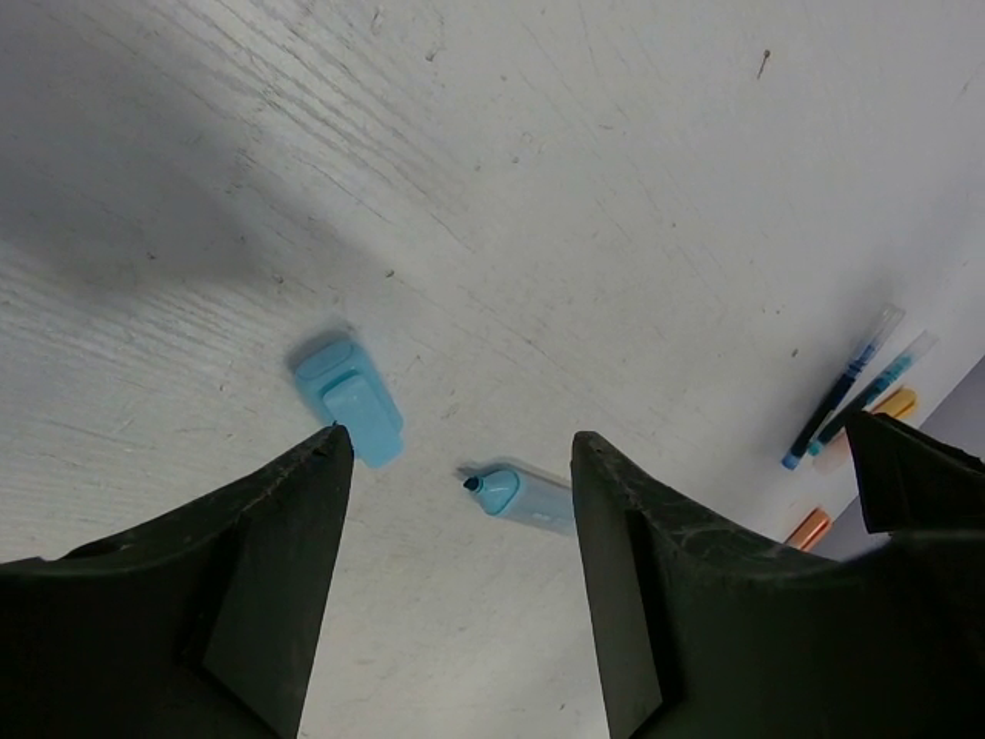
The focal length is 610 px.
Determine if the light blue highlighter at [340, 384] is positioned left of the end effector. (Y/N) Y
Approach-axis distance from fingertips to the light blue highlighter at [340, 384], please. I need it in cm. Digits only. 3.2
